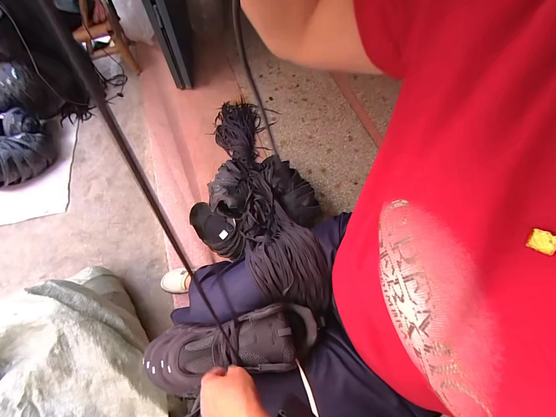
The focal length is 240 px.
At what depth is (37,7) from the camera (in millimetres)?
1004

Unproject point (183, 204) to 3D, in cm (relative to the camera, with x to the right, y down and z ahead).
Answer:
(-40.3, -1.9, 101.9)

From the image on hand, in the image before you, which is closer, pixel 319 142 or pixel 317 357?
pixel 317 357

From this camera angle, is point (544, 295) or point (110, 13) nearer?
point (544, 295)

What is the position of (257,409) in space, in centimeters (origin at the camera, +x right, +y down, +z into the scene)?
(-2.2, 21.3, 25.3)

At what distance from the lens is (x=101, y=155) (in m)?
1.16

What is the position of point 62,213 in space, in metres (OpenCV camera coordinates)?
(-0.917, 0.020, 1.021)

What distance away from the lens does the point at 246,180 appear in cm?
82.5

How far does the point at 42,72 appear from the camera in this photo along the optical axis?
1.04 metres

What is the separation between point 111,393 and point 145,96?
1.36m

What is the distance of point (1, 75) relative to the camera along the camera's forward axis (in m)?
0.97

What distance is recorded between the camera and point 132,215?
101.2cm

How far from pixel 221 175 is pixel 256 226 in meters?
0.28

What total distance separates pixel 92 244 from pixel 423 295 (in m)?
1.14

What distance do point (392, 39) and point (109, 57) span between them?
156.1cm

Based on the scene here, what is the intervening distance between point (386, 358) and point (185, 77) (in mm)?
1401

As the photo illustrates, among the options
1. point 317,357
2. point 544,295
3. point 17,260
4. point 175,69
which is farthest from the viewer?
point 175,69

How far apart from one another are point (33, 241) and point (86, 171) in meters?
0.35

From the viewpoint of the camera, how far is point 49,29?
1.09 meters

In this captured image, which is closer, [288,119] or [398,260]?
[398,260]

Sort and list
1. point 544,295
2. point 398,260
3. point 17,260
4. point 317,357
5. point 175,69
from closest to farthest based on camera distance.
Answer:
1. point 544,295
2. point 398,260
3. point 317,357
4. point 17,260
5. point 175,69

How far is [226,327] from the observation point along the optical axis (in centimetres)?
40.4

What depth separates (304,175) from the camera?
111.8cm
